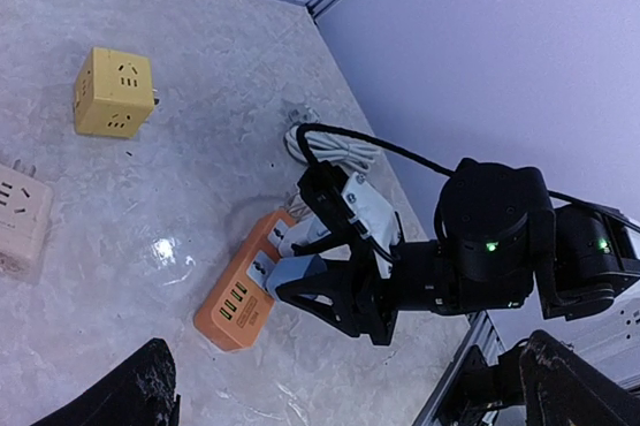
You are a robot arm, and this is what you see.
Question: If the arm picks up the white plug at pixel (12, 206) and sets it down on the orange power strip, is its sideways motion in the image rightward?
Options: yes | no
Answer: yes

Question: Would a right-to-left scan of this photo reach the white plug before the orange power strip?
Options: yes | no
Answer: no

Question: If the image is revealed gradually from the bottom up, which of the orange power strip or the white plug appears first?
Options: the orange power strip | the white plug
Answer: the orange power strip

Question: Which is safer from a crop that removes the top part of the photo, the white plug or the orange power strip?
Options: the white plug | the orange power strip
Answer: the orange power strip

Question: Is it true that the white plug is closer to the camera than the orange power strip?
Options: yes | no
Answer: yes

